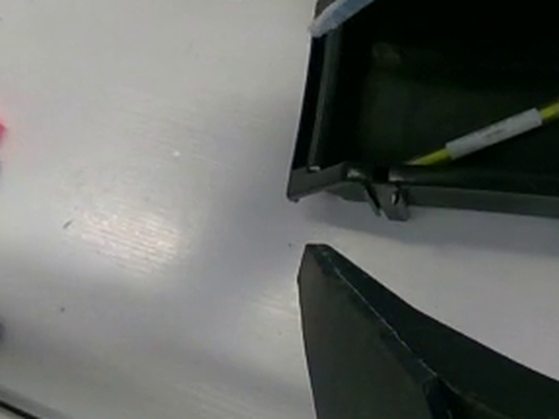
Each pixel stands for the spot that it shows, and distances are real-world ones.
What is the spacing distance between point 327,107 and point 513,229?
11.4cm

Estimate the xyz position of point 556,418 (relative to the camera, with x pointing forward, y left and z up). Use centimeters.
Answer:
(7.3, -2.4, -1.8)

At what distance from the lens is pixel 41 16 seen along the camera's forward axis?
0.525 m

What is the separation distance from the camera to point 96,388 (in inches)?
17.51

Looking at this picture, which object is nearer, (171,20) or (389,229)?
(389,229)

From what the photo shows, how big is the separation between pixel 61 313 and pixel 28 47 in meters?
0.195

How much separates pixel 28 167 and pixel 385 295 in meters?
0.423

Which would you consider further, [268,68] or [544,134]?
[268,68]

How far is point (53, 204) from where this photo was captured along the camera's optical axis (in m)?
0.483

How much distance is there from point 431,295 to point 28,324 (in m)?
0.242

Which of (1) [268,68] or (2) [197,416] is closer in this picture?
(2) [197,416]

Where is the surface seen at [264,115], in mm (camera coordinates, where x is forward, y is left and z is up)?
(463, 10, 57)

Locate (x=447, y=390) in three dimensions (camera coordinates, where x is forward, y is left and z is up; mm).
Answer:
(82, -17, -18)

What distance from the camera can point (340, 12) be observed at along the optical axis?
36.7 centimetres

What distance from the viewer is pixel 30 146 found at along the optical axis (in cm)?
50.0

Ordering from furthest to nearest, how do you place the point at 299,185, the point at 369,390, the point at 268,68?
the point at 268,68 → the point at 299,185 → the point at 369,390

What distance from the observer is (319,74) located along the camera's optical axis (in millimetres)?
427

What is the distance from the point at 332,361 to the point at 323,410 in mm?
12

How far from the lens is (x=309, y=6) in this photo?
0.474m

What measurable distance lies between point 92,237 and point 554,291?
26.2 centimetres

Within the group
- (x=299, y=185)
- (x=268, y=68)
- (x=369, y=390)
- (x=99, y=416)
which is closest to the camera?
(x=369, y=390)

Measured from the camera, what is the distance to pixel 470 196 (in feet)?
1.213

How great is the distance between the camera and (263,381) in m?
0.423
